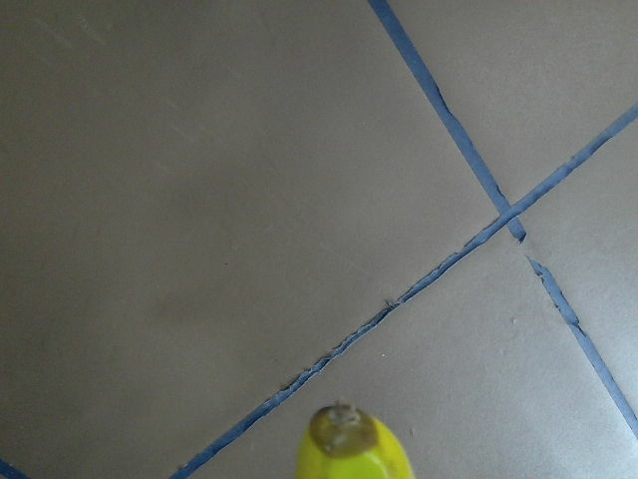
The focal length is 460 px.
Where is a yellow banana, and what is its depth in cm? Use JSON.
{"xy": [346, 443], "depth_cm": 17.7}
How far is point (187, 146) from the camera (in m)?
0.288
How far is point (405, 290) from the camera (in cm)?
35.0
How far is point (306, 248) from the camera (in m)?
0.324
